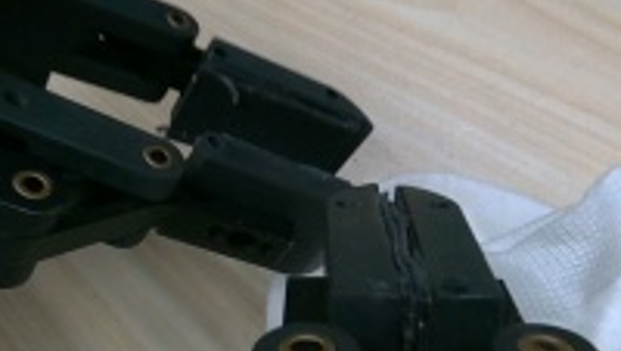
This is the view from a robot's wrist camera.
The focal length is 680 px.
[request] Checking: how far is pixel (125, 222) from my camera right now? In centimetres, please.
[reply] About 11.5 centimetres.
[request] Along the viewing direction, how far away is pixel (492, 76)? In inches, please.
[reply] Looks like 7.4 inches.
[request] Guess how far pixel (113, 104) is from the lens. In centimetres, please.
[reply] Roughly 20.7 centimetres.
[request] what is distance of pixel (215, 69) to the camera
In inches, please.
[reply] The camera is 5.3 inches from pixel (215, 69).
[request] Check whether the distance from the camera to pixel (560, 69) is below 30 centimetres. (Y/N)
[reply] Y
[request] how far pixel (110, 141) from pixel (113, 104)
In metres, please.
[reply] Somewhere around 0.104 metres.
